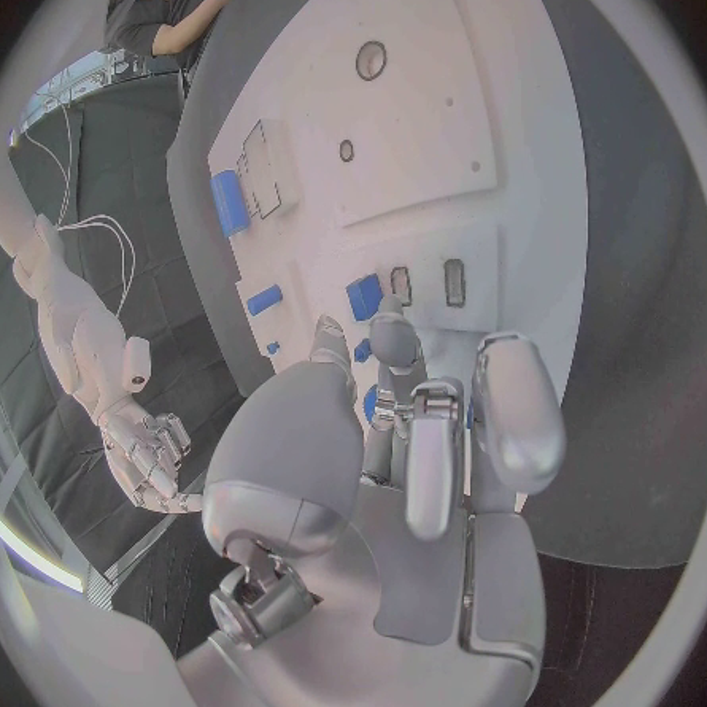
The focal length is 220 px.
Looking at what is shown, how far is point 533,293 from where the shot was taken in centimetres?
9.5

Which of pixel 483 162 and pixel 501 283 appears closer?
pixel 483 162

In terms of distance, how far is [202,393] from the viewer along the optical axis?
0.972 meters

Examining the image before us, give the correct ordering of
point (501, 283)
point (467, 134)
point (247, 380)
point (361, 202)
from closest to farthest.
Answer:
point (467, 134)
point (501, 283)
point (361, 202)
point (247, 380)

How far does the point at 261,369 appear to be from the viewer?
0.418 m

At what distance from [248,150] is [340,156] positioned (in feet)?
0.345

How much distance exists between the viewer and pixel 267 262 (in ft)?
0.782

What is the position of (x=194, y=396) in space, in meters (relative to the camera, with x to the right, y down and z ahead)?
(-0.815, 0.173, 0.927)

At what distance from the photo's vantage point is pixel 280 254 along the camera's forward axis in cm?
21.7

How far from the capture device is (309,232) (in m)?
0.179

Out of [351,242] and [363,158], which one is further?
[351,242]

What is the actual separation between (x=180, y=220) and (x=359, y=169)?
0.559 m

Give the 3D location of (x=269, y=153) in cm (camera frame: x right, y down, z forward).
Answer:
(-7.0, -13.4, 14.5)

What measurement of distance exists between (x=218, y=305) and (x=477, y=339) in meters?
0.508

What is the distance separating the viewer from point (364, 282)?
138mm

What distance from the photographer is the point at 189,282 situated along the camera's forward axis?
825mm

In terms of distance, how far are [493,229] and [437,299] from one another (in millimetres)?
49

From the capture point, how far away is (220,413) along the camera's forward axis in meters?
1.091

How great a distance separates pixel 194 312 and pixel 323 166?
1047 mm

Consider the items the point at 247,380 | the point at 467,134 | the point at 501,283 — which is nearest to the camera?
the point at 467,134

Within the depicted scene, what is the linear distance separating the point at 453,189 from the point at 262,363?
388 mm

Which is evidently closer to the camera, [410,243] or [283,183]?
[410,243]

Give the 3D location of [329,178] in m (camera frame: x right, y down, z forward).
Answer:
(-0.017, -0.103, 0.140)
